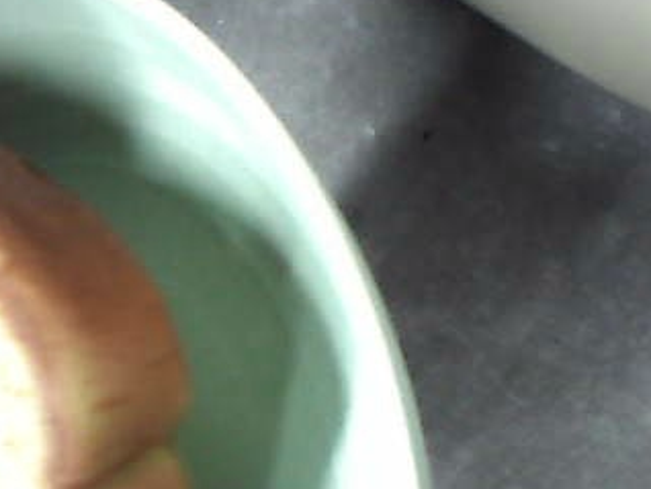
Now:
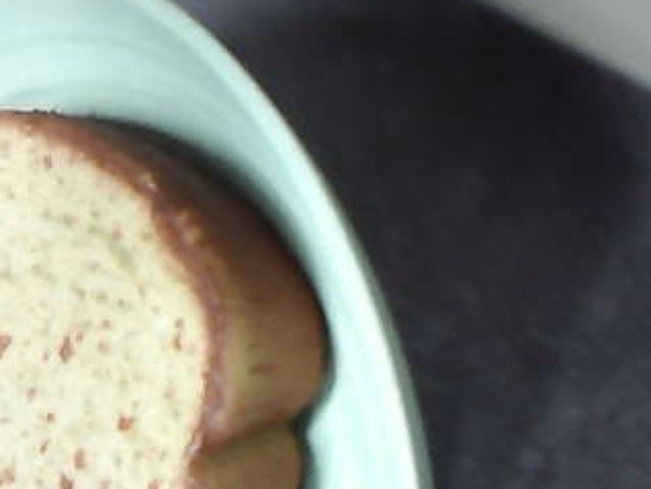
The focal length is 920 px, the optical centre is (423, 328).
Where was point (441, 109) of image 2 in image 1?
[597, 182]
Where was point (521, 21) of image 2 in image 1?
out of view
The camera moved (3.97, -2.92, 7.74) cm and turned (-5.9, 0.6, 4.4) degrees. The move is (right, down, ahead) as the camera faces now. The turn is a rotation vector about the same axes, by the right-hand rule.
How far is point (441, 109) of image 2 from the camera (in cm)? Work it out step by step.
In image 1: (597, 182)
Lens distortion: small
Without the rotation = (597, 182) rotated by (5.9, -0.6, -4.4) degrees = (575, 70)
Parallax in x = 575 - 441 = 134 px
Pixels from centre = 575 - 423 = 152 px
Depth = (focal length * move right - pixels from centre * move ahead) / parallax = (920 * 3.97 - 152 * 7.74) / 134 = (3652.4 - 1176.48) / 134 = 2475.92 / 134 = 18.5 cm
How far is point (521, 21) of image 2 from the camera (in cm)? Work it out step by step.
In image 1: out of view, so can't triangulate
Depth ≈ 18.0 cm
